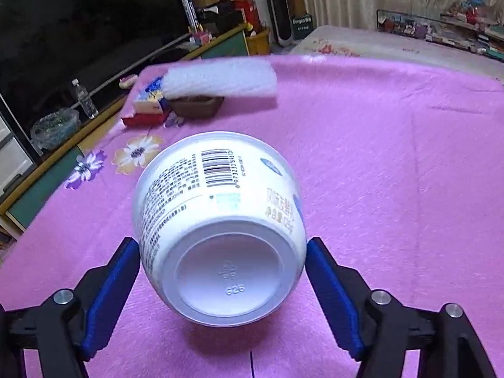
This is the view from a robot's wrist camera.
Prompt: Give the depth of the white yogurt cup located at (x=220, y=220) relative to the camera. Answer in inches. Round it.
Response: roughly 4 in

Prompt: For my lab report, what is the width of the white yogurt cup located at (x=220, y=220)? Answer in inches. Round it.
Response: roughly 3 in

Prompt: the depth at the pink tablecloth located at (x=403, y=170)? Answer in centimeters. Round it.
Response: roughly 21 cm

